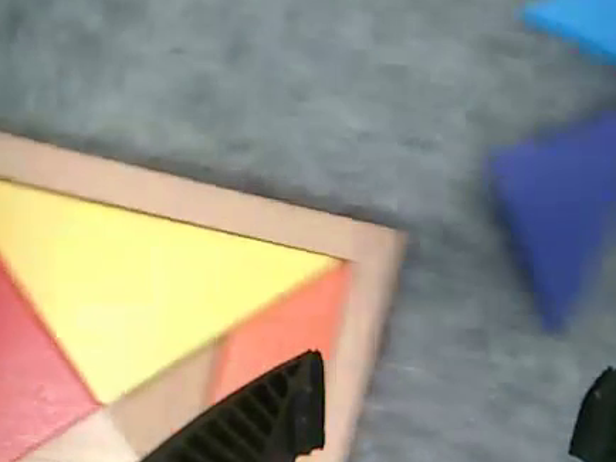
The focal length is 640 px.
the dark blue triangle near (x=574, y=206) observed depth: 15.8 centimeters
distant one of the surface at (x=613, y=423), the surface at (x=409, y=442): the surface at (x=409, y=442)
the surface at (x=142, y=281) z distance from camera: 16.6 centimeters
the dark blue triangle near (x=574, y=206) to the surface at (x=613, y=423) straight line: 7.0 centimeters
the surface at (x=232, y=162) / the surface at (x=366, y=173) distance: 3.6 centimeters
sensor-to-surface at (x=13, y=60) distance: 17.6 centimeters
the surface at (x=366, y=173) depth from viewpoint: 17.0 centimeters
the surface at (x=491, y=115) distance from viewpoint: 16.7 centimeters
